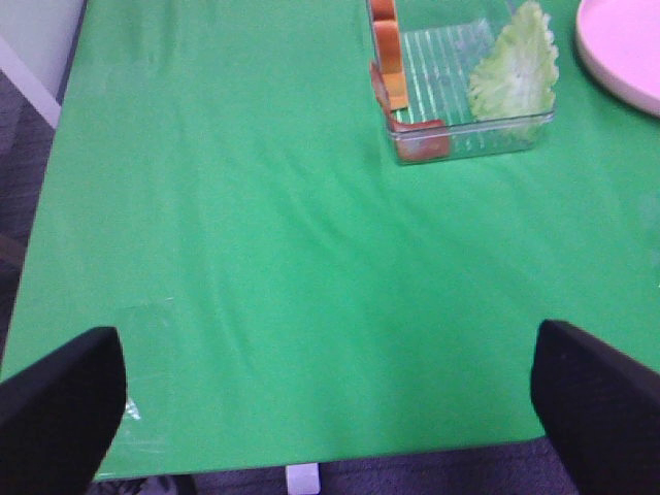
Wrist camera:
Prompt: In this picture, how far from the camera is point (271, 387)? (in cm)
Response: It's about 36.6 cm away.

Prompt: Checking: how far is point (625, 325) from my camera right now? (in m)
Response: Estimated at 0.359 m.

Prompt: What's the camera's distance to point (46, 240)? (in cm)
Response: 45.0 cm from the camera.

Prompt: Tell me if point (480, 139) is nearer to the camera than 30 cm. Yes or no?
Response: no

